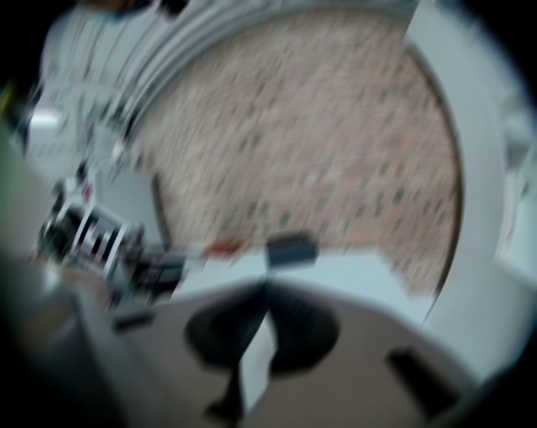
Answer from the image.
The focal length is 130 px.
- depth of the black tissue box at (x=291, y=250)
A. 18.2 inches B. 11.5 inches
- A
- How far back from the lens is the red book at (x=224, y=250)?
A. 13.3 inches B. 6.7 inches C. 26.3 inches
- C
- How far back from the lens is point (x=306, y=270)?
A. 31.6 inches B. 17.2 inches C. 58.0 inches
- B
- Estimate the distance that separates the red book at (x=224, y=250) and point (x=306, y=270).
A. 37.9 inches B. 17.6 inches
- B
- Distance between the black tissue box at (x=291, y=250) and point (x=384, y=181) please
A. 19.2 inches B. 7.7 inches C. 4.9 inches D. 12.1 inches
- A
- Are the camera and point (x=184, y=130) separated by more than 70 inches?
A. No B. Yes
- A
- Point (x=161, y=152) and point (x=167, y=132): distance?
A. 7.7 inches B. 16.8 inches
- A
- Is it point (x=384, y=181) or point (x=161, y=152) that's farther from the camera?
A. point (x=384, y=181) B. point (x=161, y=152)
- B
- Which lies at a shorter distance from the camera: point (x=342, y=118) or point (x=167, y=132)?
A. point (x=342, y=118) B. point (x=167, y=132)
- A
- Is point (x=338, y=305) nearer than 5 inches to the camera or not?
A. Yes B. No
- A
